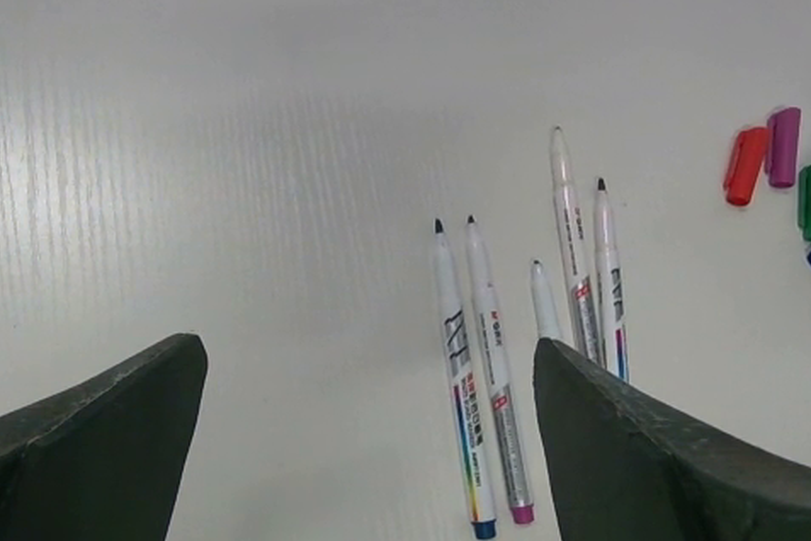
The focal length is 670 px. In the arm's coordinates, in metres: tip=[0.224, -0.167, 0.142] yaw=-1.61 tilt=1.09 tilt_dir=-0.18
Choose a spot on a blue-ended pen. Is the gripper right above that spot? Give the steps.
Blue-ended pen: pixel (461, 380)
Going straight down, the gripper lands at: (320, 381)
Offset right in the picture ≈ 0.060 m
Offset up in the picture ≈ 0.001 m
Picture right, in the arm's axes = (cos(yaw), sin(yaw)) = (cos(-1.61), sin(-1.61)) = (-0.039, -0.999)
Picture up, in the arm's axes = (-sin(yaw), cos(yaw)) = (0.999, -0.039)
Move = offset right * picture right + offset up * picture up = 0.060 * (-0.039, -0.999) + 0.001 * (0.999, -0.039) = (-0.001, -0.060) m
Target = tip + move = (0.224, -0.167) + (-0.001, -0.060) = (0.223, -0.227) m
Distance to move = sqrt((-0.001)^2 + (-0.060)^2) = 0.060 m
Lined up (within 0.02 m)? 0.060 >= 0.02, so no
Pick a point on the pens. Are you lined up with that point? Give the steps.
Pens: pixel (495, 373)
Going straight down, the gripper lands at: (320, 381)
Offset right in the picture ≈ 0.075 m
Offset up in the picture ≈ 0.004 m
Picture right, in the arm's axes = (cos(yaw), sin(yaw)) = (cos(-1.61), sin(-1.61)) = (-0.039, -0.999)
Picture up, in the arm's axes = (-sin(yaw), cos(yaw)) = (0.999, -0.039)
Move = offset right * picture right + offset up * picture up = 0.075 * (-0.039, -0.999) + 0.004 * (0.999, -0.039) = (0.001, -0.075) m
Target = tip + move = (0.224, -0.167) + (0.001, -0.075) = (0.225, -0.242) m
Distance to move = sqrt(0.001^2 + (-0.075)^2) = 0.075 m
Lined up (within 0.02 m)? 0.075 >= 0.02, so no
